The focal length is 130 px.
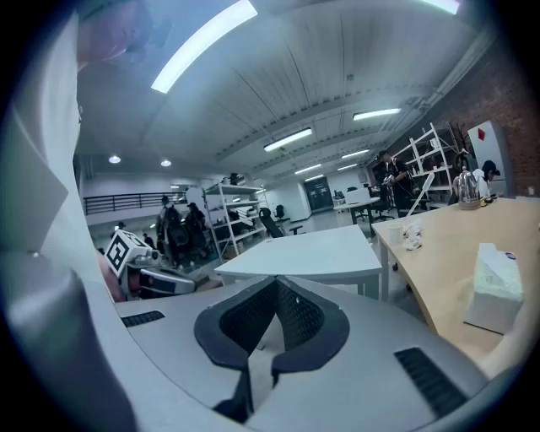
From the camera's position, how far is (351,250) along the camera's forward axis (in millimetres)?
490

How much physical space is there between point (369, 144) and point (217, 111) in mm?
5876

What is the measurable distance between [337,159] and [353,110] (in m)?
2.828

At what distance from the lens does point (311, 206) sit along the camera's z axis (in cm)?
610.2

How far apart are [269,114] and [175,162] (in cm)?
272.5

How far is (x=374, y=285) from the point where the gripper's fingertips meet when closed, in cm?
45.0

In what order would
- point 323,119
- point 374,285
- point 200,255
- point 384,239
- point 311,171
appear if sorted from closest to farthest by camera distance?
1. point 374,285
2. point 384,239
3. point 323,119
4. point 200,255
5. point 311,171

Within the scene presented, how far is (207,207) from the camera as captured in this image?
278.4 centimetres

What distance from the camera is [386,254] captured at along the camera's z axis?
580 mm

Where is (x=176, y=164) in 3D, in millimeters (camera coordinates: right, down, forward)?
(-2738, -1422, 2874)

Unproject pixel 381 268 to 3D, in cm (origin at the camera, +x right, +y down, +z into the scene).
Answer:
(32.7, 16.5, 31.0)

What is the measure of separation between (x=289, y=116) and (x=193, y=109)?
189.9cm

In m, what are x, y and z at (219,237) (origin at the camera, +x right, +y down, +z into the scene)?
(-1.428, 0.564, 3.082)

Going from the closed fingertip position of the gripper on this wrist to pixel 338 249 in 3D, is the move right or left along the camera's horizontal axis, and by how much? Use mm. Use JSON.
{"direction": "right", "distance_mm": 296}

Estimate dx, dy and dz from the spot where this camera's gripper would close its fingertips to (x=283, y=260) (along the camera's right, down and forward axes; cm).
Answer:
(4.3, 16.8, 50.3)

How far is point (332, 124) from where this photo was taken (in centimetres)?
290.9

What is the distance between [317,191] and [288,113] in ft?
13.649

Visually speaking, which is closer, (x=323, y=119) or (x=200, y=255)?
(x=323, y=119)

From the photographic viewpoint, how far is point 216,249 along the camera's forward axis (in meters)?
3.265

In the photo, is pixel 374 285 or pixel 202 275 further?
pixel 202 275

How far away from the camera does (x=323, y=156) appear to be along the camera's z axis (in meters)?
5.147

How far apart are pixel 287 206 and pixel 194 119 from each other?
15.520ft

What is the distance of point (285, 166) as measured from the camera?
5141mm

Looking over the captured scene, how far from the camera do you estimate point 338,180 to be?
5520 millimetres

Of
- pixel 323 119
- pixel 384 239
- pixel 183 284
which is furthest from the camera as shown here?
pixel 323 119

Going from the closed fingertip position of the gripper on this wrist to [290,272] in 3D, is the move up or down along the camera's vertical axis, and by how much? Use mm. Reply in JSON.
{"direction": "down", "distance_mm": 168}
